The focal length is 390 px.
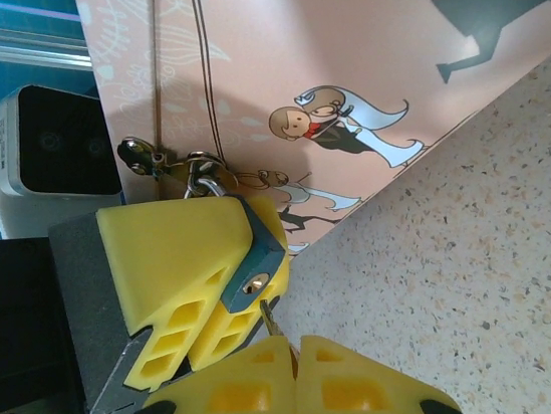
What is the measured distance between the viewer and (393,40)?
70 mm

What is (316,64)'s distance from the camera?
0.257 feet

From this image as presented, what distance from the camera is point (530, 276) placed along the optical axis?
0.14 metres

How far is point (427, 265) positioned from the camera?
7.45 inches

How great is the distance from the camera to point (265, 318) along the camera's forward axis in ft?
0.44

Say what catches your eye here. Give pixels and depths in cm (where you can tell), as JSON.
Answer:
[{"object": "padlock", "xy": [253, 261], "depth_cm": 10.3}, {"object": "thin metal key", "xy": [267, 317]}]

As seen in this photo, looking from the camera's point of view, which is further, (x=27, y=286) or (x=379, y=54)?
(x=27, y=286)

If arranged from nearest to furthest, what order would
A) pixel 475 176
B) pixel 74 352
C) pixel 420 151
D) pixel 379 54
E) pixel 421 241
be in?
1. pixel 379 54
2. pixel 420 151
3. pixel 74 352
4. pixel 475 176
5. pixel 421 241

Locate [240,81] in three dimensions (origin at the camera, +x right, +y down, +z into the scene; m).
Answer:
(-0.008, -0.027, 0.087)

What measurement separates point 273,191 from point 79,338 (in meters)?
0.07

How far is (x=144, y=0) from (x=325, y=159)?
0.06 m

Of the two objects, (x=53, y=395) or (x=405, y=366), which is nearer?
(x=53, y=395)

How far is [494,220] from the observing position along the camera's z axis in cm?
15.3

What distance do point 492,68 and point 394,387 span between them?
2.36 inches

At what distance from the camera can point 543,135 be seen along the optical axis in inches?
5.27

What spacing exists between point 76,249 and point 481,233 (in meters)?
0.15

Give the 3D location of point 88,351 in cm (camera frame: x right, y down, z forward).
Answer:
(-5.2, 4.0, 11.0)

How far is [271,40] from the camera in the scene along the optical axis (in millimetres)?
75
